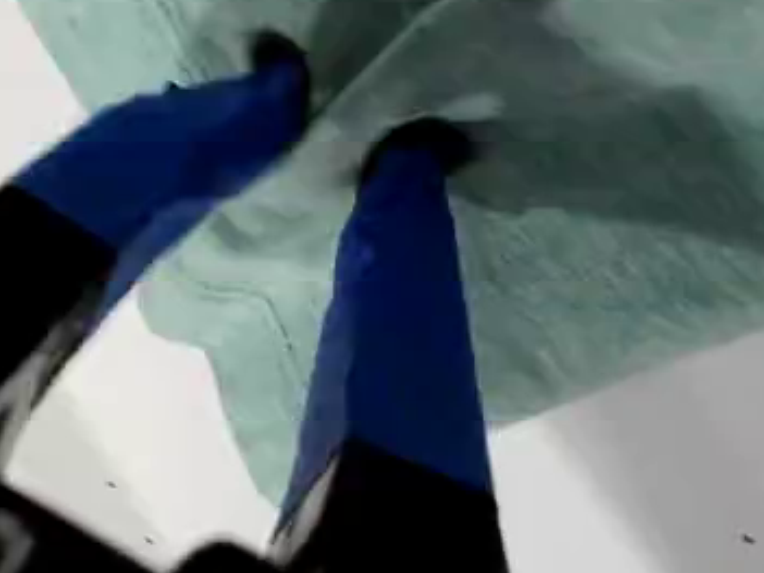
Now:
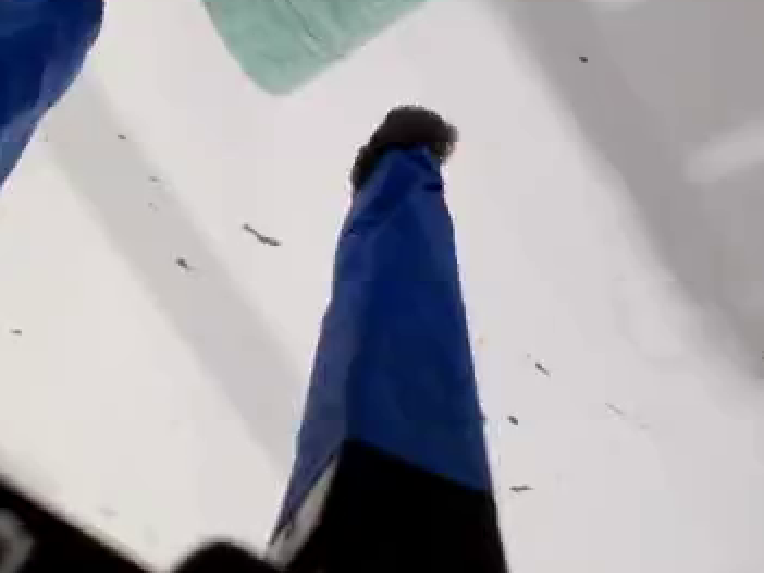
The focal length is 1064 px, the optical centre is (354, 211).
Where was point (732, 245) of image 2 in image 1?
out of view
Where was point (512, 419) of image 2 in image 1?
out of view
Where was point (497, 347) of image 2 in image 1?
out of view
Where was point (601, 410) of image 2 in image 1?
out of view
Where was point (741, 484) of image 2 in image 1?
out of view
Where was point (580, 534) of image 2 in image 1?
out of view
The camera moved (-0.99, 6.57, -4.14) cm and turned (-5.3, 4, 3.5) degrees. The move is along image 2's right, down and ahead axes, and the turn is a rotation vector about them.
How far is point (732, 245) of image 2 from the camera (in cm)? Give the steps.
In image 1: out of view, so can't triangulate
Estimated depth ≈ 22.2 cm
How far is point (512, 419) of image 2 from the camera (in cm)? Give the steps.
In image 1: out of view, so can't triangulate
Estimated depth ≈ 27.8 cm
